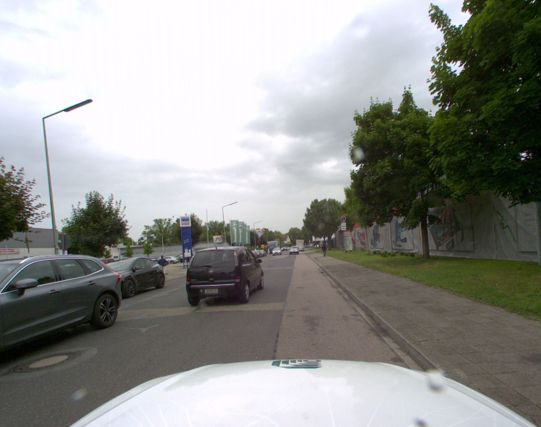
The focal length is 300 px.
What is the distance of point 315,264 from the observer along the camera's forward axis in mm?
24615

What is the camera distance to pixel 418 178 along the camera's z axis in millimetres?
13273

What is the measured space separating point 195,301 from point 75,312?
120 inches

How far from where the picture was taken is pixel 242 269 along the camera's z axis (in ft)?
26.3

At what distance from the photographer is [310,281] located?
504 inches

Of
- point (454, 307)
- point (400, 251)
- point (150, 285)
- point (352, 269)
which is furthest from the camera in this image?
point (400, 251)

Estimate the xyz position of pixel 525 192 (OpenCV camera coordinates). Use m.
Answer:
(6.41, -0.53, 7.20)

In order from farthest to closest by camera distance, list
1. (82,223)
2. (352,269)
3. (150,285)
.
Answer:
(82,223)
(352,269)
(150,285)

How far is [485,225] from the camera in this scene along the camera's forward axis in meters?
13.7

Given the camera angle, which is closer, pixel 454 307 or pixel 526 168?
pixel 454 307

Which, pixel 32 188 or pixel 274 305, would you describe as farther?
pixel 32 188

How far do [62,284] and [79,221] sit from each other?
1936 centimetres

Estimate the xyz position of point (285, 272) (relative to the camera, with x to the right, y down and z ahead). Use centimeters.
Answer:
(104, 356, 1823)

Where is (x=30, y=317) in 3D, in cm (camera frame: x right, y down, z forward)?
(-376, 164, 494)

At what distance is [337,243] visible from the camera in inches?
2708

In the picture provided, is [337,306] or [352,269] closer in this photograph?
[337,306]

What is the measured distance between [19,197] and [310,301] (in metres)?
14.5

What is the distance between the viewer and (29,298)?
196 inches

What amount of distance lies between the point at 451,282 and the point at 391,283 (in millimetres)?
1787

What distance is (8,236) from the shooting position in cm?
1432

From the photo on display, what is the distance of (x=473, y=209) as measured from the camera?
1461 cm

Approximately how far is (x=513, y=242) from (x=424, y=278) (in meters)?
5.97

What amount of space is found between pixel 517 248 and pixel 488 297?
817 centimetres
